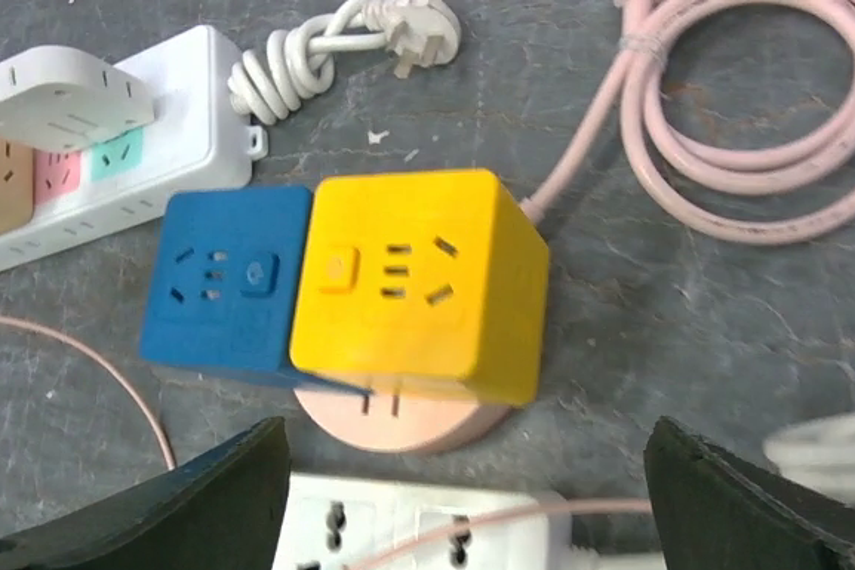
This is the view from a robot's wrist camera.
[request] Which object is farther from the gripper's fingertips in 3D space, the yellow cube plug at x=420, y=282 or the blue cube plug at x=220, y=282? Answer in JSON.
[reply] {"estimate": "blue cube plug"}
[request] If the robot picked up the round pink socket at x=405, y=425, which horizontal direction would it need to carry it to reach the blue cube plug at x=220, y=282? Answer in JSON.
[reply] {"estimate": "left"}
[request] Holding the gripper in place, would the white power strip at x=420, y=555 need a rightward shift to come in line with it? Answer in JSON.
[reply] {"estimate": true}
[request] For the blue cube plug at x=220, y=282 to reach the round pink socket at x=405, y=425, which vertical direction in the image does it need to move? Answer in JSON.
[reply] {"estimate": "down"}
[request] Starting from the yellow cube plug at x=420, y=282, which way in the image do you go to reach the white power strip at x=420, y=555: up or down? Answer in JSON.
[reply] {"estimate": "down"}
